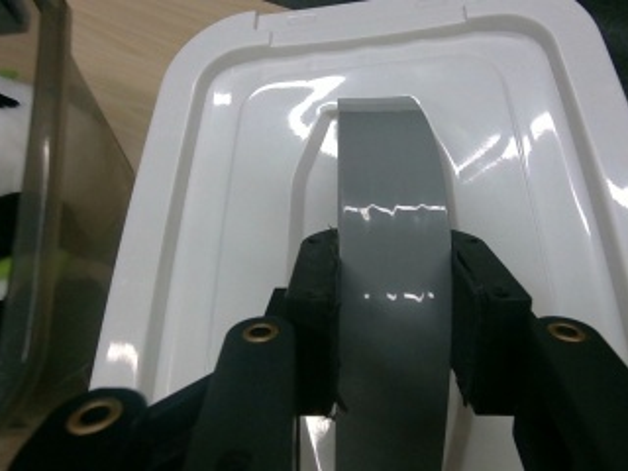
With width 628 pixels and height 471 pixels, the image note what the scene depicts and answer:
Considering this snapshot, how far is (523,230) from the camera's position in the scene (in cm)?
13.1

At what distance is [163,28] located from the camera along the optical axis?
41.1 cm

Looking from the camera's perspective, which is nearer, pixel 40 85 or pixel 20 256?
pixel 20 256

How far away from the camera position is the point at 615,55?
1.250 metres

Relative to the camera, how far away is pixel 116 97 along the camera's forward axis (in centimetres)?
37.2

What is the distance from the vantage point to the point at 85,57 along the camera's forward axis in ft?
1.301

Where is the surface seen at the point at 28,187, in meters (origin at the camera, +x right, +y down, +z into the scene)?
(-0.106, -0.018, 0.169)

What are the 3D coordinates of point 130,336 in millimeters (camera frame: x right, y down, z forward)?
(-55, 31, 134)

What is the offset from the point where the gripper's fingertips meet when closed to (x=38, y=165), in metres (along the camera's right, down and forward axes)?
(-0.124, -0.033, 0.061)

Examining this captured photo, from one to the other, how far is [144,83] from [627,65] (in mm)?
1454

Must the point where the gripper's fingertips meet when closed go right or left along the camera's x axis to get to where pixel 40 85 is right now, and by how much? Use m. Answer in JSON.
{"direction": "left", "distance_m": 0.135}

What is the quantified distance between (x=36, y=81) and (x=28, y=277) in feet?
0.303

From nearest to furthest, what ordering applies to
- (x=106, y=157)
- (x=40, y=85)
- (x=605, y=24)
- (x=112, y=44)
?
(x=40, y=85) < (x=106, y=157) < (x=112, y=44) < (x=605, y=24)

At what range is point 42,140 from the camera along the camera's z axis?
178 millimetres

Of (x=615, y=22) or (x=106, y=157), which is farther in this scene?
(x=615, y=22)

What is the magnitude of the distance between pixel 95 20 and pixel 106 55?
54mm

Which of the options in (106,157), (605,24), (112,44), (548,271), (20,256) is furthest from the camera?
(605,24)

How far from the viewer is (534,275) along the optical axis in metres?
0.121

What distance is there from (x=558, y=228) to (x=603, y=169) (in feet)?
0.073

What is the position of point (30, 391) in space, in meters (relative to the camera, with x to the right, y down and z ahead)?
(-0.087, 0.048, 0.140)

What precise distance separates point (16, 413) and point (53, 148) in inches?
3.86

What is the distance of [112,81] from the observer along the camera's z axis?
380 mm

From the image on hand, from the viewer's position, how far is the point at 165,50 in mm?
396

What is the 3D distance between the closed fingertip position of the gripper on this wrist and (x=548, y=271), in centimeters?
5.2

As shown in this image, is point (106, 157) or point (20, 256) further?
point (106, 157)

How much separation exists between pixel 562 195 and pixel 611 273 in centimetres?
3.3
